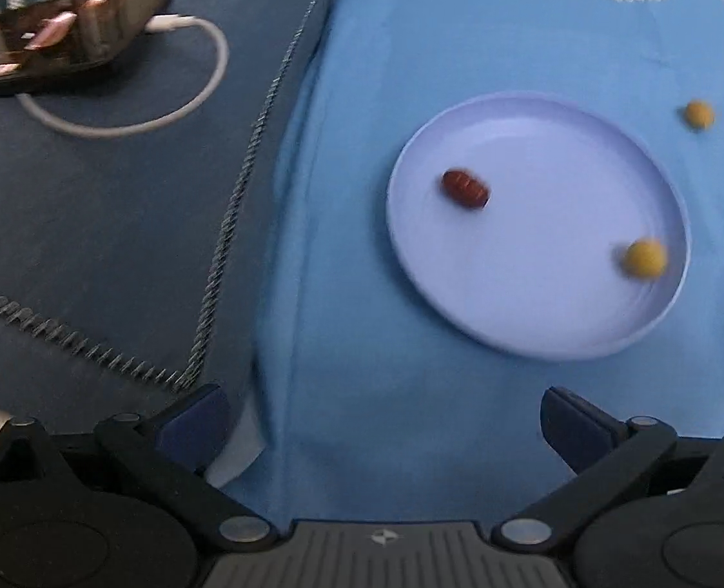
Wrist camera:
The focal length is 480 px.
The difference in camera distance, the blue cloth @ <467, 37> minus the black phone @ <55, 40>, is 206 millimeters.
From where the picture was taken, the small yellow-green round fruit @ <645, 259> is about 259 millimeters away.
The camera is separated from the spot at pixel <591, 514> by 62 millimeters.
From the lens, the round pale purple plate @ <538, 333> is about 267 millimeters away.
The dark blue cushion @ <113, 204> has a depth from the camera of 189 millimeters.
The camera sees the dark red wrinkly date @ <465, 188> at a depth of 293 millimeters.
